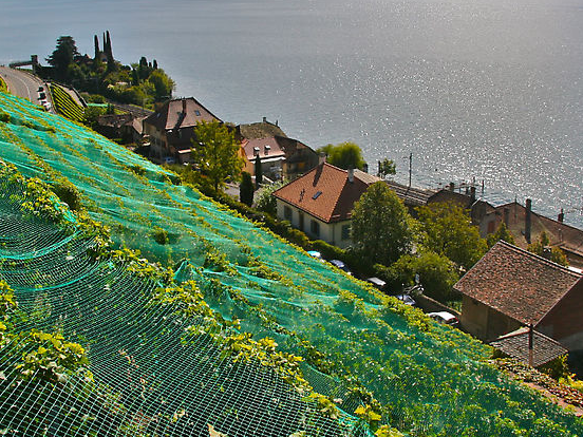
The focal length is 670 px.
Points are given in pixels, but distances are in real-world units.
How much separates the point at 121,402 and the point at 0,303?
2507mm

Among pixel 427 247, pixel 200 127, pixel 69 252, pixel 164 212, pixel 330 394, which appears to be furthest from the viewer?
pixel 200 127

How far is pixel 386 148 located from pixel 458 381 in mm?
59651

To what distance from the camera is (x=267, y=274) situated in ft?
49.3

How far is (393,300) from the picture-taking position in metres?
17.3

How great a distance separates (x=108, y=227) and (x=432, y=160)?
55.2 m

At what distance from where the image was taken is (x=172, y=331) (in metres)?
9.76

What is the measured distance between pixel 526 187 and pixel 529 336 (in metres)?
39.7

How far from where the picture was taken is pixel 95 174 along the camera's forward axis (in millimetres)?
20136

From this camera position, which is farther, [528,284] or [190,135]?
[190,135]

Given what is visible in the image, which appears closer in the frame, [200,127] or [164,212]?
[164,212]

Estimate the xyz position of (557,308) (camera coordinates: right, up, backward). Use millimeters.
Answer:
(9092, -3085, -23181)

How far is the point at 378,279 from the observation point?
29363 millimetres

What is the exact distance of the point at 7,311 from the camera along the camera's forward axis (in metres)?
8.84

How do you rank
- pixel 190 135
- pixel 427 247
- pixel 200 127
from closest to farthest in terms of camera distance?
pixel 427 247 → pixel 200 127 → pixel 190 135

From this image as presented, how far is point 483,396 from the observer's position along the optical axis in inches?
435

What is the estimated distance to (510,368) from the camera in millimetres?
15727

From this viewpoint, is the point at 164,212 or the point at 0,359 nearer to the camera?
the point at 0,359

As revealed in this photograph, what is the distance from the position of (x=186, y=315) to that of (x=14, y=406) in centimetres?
359

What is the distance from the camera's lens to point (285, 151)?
57870mm

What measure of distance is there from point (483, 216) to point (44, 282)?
3665 cm

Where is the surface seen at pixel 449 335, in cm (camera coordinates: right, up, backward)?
(386, -285, -1650)

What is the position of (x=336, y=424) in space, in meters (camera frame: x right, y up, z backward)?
(0.53, -2.46, -8.04)
